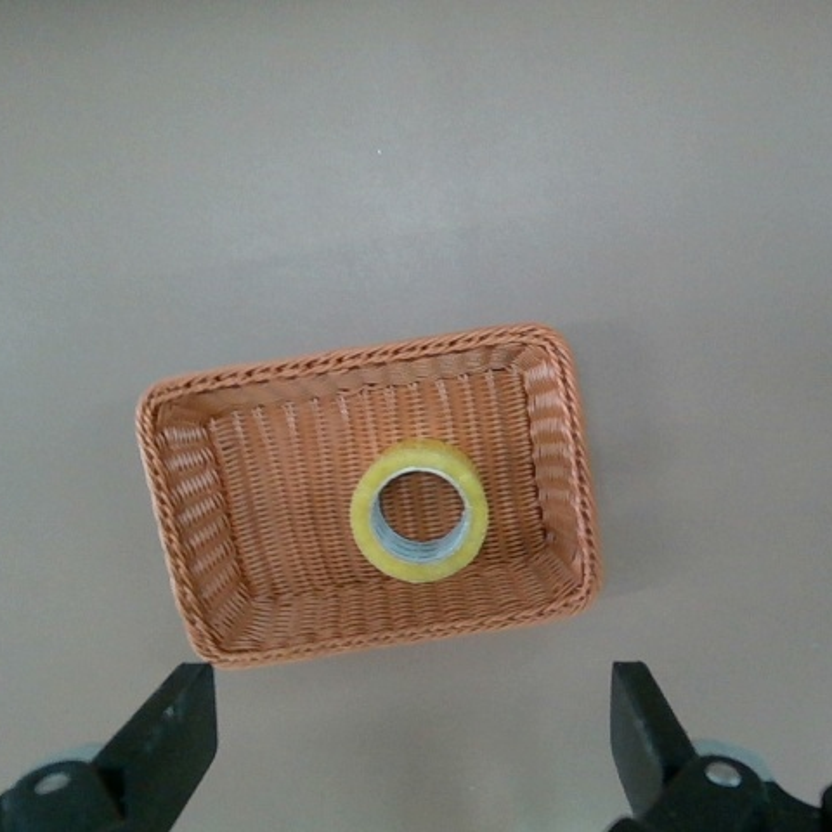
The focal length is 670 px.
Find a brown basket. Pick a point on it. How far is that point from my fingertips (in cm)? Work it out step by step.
Where the fingertips would meet: pixel (415, 677), depth ~ 16.4 cm
Brown basket: pixel (257, 451), depth ~ 58.3 cm
Forward = object depth - fingertip depth = 58.3 - 16.4 = 41.9 cm
Right of the fingertips ~ -16.4 cm
Down from the fingertips ~ -3.8 cm
Total distance = sqrt(forward**2 + right**2 + down**2) = sqrt(41.9**2 + (-16.4)**2 + (-3.8)**2) = 45.2 cm
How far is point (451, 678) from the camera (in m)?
0.624
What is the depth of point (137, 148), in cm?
54.5
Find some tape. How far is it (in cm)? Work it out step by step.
Location: (420, 562)
Opposite edges: (396, 446), (440, 577)
Size in the image = sqrt((440 - 396)**2 + (577 - 446)**2) = 138 px
True size ~ 11.3 cm
Depth = focal length * true size / size in the image = 670 * 11.3 / 138 = 54.9 cm
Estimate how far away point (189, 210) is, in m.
0.554
